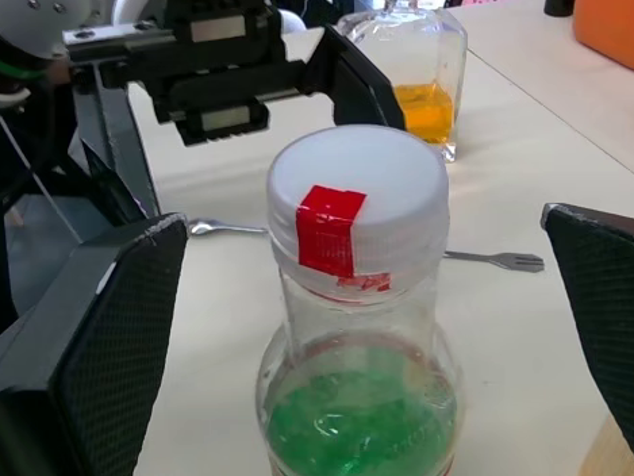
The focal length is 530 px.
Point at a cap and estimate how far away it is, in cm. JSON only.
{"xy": [357, 191], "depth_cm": 9.2}
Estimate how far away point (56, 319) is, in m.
0.062
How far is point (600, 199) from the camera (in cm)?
40.0
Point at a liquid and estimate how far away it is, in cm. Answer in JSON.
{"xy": [426, 104], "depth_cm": 41.2}
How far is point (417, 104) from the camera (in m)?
0.412
